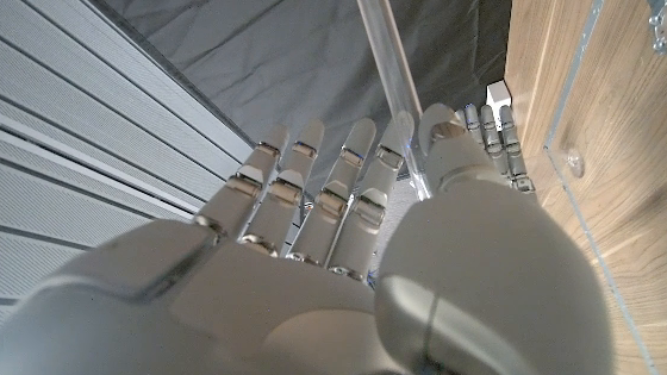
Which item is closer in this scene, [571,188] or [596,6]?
[596,6]

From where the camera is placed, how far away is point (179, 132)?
1.485 m

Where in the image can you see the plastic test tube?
(386,44)

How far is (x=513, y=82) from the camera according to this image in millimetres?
708

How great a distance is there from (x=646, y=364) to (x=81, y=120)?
179.5 centimetres

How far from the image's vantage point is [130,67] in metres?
1.323

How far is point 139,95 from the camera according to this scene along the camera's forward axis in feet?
4.356

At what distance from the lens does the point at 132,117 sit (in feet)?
4.179

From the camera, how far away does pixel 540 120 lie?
2.004 feet

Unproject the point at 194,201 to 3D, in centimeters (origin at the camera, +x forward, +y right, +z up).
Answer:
(151.6, -79.7, -7.7)

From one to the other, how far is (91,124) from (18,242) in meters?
0.478

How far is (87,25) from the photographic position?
1.186 metres

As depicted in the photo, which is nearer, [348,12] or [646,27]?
[646,27]

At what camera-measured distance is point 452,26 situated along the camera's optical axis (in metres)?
0.643

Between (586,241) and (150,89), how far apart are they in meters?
1.793

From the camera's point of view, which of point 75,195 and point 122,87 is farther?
point 122,87

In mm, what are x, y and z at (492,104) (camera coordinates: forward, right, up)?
(783, 467, 225)
